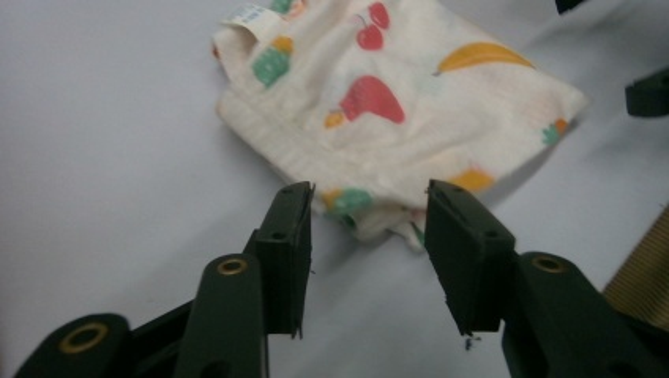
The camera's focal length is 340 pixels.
Say which is more distant from the camera: the spot at (x=459, y=92) or the spot at (x=406, y=170).
Answer:
The spot at (x=459, y=92) is further away.
Along the viewing direction, how far away is the spot at (x=428, y=268)? Roughly is fine.
Answer:
Roughly 5 in from the viewpoint.
How far does the camera sit from the spot at (x=611, y=229)? Roughly is fine.
Answer:
Maybe 6 in.
Please determine how far apart the spot at (x=442, y=306) and the spot at (x=406, y=170) are. Roughly is fine.
Answer:
Roughly 2 in in a straight line.
How far does the spot at (x=459, y=92) sit from the spot at (x=269, y=114)? Roughly is fine.
Answer:
They're about 4 in apart.
Please identify which of the spot at (x=442, y=306) and the spot at (x=541, y=259) is nearest the camera.
Answer:
The spot at (x=541, y=259) is closer to the camera.
